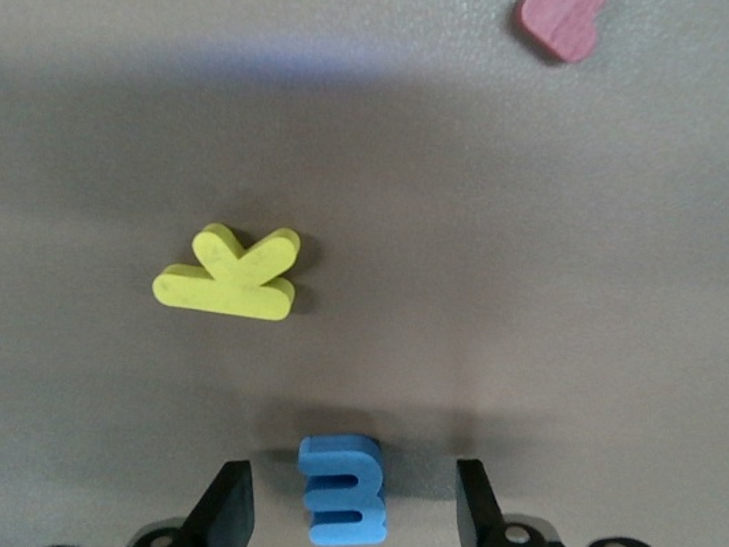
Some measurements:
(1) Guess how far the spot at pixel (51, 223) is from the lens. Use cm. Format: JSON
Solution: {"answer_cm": 13.2}
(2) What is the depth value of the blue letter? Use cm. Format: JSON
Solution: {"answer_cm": 15.0}
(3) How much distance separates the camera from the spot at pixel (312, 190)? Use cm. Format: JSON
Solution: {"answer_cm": 12.6}
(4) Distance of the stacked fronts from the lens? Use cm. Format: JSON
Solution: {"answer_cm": null}
